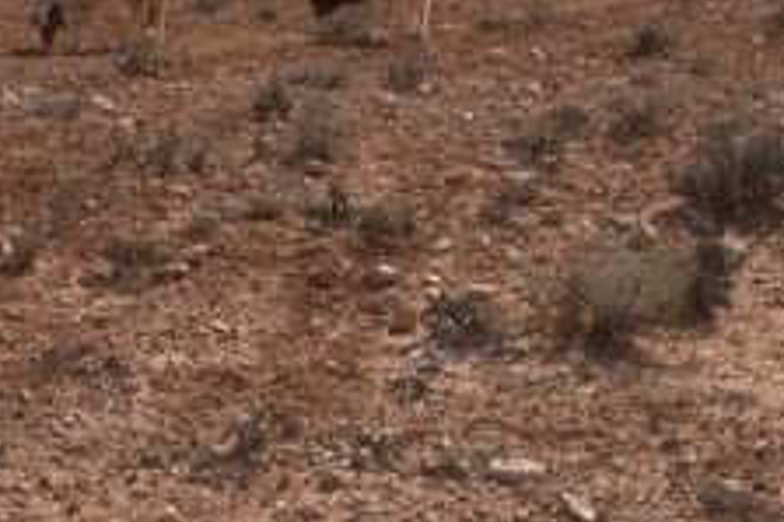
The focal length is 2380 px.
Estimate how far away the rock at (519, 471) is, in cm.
820.3
